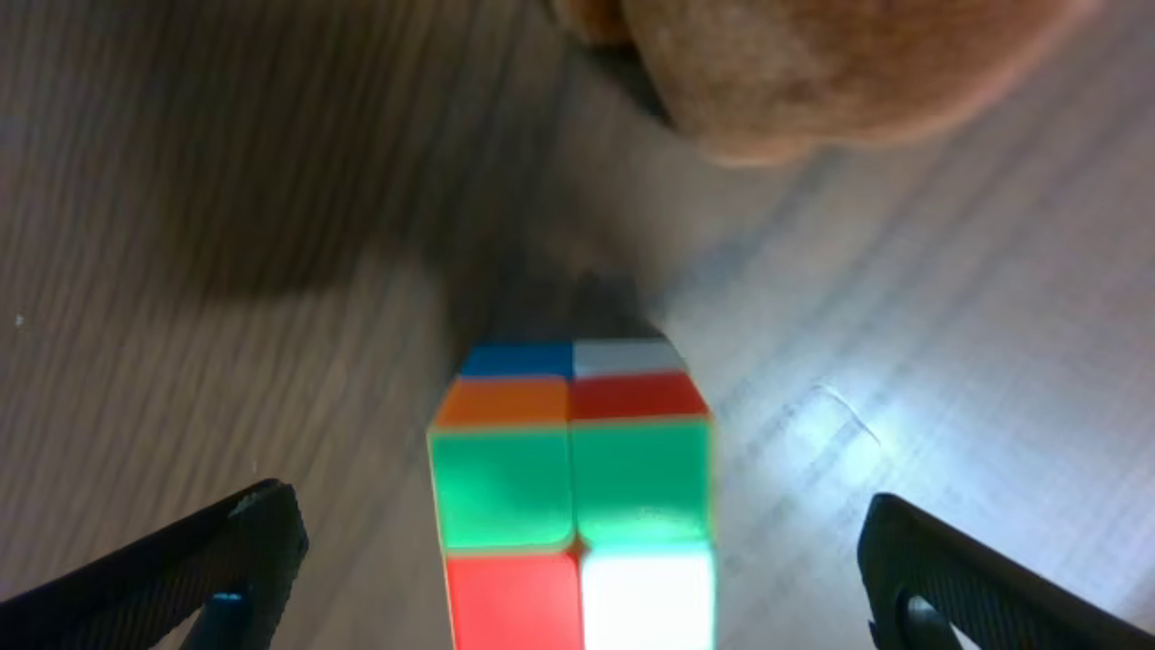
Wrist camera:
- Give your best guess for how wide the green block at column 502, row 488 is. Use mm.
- Around 23 millimeters.
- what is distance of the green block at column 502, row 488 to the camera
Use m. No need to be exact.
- Around 0.10 meters.
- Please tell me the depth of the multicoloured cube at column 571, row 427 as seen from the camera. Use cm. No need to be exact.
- Around 10 centimeters.
